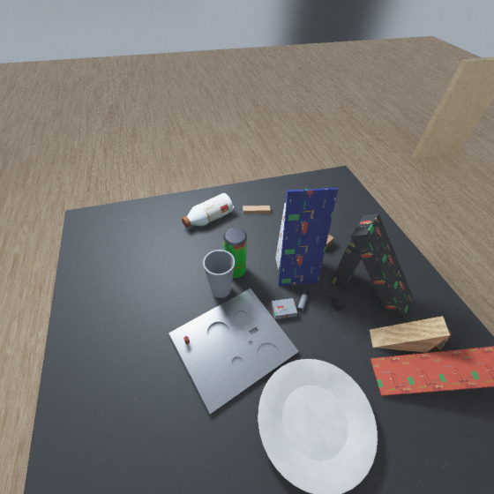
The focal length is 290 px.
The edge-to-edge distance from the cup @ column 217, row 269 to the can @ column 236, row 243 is 0.6 centimeters.
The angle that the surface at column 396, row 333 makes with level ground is 38°.
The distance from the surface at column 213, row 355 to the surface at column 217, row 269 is 19.4 centimeters.
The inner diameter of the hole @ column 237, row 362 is 2.4 centimeters.
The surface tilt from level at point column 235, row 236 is 0°.
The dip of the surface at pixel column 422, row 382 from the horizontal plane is 14°.
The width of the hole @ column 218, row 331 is 4.8 centimeters.
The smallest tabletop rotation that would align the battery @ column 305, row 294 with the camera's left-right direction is 67°.
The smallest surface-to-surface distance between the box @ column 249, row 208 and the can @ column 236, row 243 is 18.4 centimeters.
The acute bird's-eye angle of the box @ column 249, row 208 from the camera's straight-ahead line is 85°.
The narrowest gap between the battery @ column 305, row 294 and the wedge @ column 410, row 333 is 15.1 centimeters.
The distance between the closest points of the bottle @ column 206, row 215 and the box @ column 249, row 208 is 3.3 centimeters.
